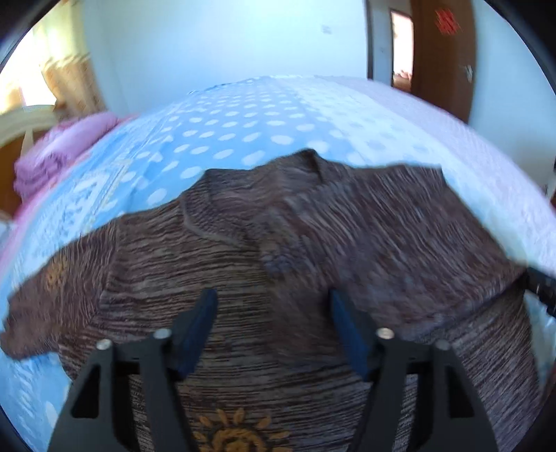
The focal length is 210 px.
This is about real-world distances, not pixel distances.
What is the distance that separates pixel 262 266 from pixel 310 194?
2.98 inches

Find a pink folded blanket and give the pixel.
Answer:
[59, 153]

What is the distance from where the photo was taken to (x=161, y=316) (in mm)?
123

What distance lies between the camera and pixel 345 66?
4.915 ft

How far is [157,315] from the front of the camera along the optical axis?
12.4 centimetres

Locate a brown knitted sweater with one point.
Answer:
[278, 250]

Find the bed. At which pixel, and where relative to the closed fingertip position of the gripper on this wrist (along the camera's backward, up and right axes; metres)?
(264, 115), offset (-0.250, 0.280, -0.013)

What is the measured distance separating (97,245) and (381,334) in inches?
9.97

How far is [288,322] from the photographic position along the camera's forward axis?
4.40 inches

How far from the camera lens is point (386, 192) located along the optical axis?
0.555ft

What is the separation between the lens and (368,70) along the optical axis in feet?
4.940

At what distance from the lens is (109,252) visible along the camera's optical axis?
160mm

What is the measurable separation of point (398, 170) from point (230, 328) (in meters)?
0.210

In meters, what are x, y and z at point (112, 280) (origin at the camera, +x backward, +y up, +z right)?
(-0.141, -0.038, -0.136)

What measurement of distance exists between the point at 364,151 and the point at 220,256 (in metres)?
0.222

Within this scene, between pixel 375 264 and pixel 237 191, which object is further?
pixel 237 191

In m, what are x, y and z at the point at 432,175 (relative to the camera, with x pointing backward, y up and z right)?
(-0.179, 0.068, 0.180)

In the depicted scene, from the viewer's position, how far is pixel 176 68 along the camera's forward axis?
1356mm

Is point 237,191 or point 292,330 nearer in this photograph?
point 292,330

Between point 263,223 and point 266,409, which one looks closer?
point 266,409

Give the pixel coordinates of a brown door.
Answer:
(441,52)
